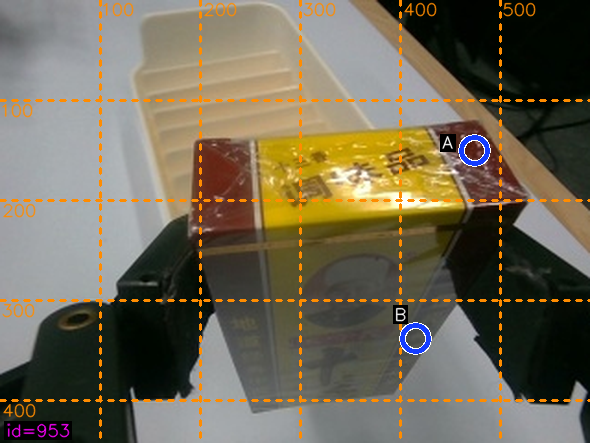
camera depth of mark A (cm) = 7
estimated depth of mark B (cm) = 10
